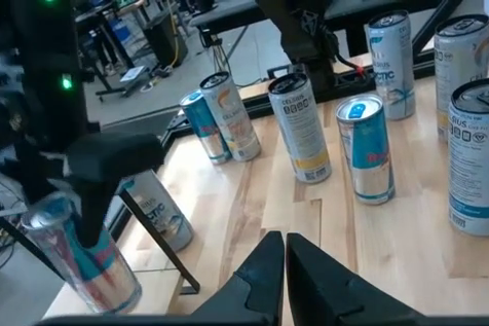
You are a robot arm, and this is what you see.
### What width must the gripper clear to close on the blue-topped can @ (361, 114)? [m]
0.050 m

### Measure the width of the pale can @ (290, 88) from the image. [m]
0.054 m

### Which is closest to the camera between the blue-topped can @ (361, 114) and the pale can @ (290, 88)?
The blue-topped can

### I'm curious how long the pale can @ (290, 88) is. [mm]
160 mm

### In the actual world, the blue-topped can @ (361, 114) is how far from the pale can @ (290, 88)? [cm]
10.5 cm

